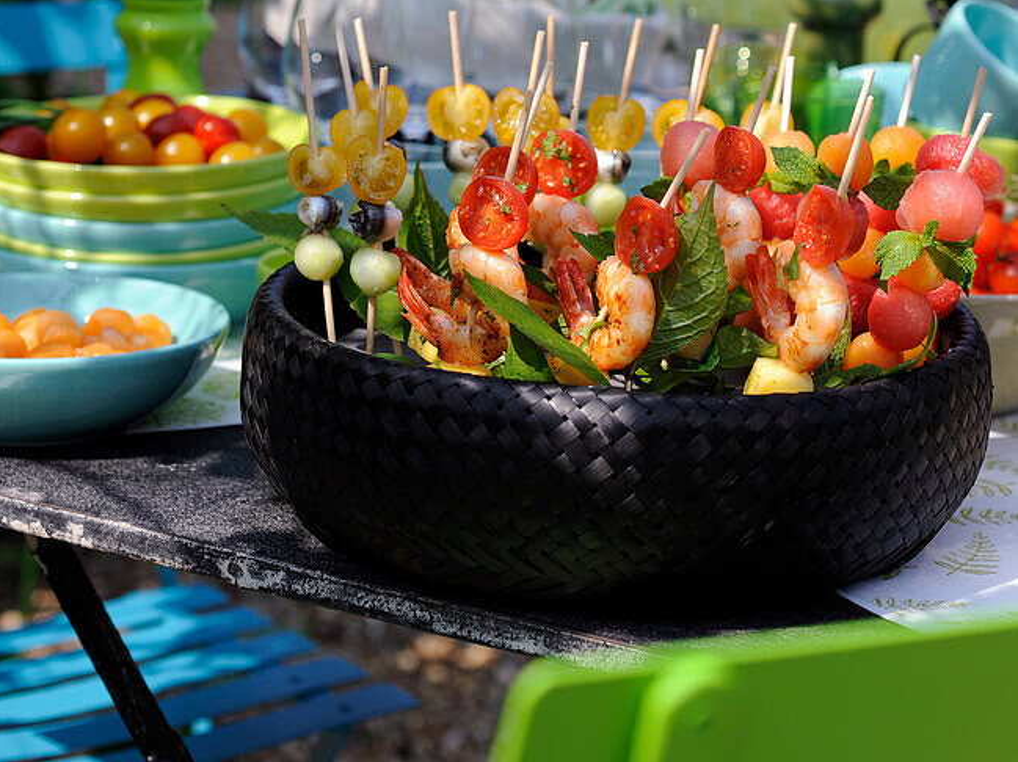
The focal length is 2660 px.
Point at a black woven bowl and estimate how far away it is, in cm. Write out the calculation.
Location: (604, 469)
Edges: (247, 438), (967, 489)
Size in pixels = √((967 − 247)² + (489 − 438)²) = 722 px
Real size ≈ 29.2 cm
Distance from the camera = focal length × real size ÷ size in pixels = 2660 × 29.2 ÷ 722 = 107.6 cm
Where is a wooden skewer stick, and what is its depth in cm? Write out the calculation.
Location: (308, 80)
Edges: (300, 16), (314, 152)
Size in pixels = √((314 − 300)² + (152 − 16)²) = 137 px
Real size ≈ 5.9 cm
Distance from the camera = focal length × real size ÷ size in pixels = 2660 × 5.9 ÷ 137 = 114.6 cm
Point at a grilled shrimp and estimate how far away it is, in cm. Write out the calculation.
Location: (797, 304)
Edges: (766, 243), (825, 361)
Size in pixels = √((825 − 766)² + (361 − 243)²) = 132 px
Real size ≈ 5.5 cm
Distance from the camera = focal length × real size ÷ size in pixels = 2660 × 5.5 ÷ 132 = 110.8 cm
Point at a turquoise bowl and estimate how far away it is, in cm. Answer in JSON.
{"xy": [179, 275], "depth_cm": 145.0}
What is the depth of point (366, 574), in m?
1.12
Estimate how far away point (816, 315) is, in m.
1.11
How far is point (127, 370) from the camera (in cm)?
124.7
